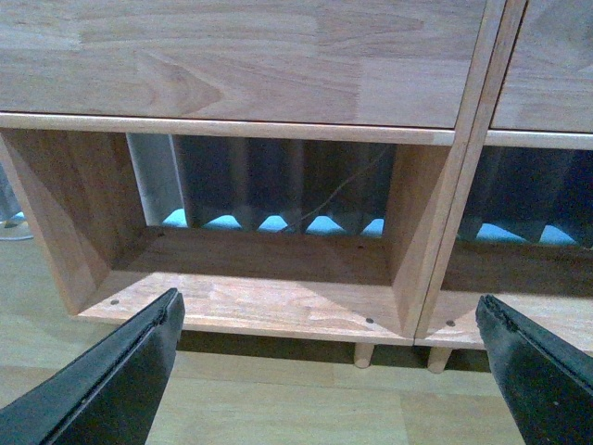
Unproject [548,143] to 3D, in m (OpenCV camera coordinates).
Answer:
(0.279, -0.093, 0.403)

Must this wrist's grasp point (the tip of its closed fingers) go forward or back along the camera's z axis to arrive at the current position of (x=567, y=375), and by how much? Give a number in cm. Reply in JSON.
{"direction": "back", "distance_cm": 3.0}

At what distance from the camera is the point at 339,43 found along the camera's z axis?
0.36m

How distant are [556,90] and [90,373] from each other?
0.46 meters

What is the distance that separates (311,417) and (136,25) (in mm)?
621

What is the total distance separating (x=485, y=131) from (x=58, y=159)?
0.57m

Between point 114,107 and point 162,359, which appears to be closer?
point 162,359

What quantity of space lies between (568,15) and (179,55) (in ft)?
1.24

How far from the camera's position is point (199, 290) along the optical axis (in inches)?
27.79

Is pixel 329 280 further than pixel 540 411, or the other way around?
pixel 329 280

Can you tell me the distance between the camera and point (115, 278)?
716mm

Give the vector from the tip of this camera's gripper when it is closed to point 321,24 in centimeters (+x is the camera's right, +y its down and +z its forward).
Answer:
(1.5, -21.8, 25.5)

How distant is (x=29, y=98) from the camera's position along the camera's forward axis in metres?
0.42

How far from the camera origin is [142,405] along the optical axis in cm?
8.1

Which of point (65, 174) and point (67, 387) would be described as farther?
point (65, 174)

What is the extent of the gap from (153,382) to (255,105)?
1.178 feet

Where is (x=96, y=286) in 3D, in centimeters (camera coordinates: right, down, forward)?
(-36.8, 10.9, 67.8)

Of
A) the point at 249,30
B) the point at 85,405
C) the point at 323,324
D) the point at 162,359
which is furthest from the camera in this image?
the point at 323,324

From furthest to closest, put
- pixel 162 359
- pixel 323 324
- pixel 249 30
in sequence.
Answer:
pixel 323 324 > pixel 249 30 > pixel 162 359

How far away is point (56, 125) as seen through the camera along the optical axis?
1.420 feet

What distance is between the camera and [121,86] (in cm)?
40.2

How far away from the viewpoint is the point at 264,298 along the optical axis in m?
0.69

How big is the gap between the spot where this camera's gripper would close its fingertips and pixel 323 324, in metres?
0.56

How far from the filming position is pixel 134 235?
0.82m

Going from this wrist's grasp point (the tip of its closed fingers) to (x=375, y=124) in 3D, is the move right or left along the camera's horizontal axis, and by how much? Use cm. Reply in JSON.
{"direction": "right", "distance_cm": 7.8}

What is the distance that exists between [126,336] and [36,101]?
0.46m

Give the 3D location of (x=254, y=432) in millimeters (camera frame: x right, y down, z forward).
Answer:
(-69, 339, 609)
